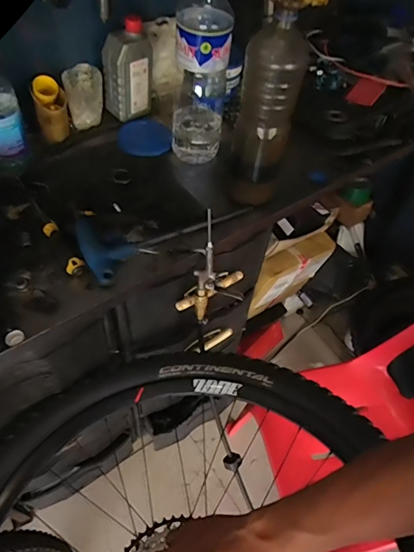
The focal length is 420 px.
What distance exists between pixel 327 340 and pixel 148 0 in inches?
48.13

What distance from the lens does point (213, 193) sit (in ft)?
2.450

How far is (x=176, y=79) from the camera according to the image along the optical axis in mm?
876

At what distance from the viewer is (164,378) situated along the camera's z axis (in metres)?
0.736

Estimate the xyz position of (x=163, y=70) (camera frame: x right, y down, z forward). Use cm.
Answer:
(-9.0, -42.5, 87.0)

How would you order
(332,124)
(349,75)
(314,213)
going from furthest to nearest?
(314,213)
(349,75)
(332,124)

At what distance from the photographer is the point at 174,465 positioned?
1.267 meters

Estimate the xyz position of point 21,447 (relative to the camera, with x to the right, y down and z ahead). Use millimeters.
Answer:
(-296, 274, 672)

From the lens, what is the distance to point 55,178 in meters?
0.725

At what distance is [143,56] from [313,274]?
78.6cm

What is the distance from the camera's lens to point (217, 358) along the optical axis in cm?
74.8

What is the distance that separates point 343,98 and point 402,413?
28.14 inches

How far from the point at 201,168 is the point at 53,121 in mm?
276

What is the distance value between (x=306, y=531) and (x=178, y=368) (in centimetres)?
36.8

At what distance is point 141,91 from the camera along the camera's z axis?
81.4cm

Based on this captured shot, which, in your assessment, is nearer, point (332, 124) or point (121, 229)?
point (121, 229)

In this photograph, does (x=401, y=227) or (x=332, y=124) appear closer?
(x=332, y=124)

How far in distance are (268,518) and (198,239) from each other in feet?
1.311

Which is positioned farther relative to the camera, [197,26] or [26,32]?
[26,32]

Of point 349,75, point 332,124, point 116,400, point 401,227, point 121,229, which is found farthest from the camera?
point 401,227

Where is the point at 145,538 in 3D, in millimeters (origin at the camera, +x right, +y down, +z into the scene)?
(-83, 357, 573)

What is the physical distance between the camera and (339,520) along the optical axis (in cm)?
40.4

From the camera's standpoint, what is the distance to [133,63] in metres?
0.763
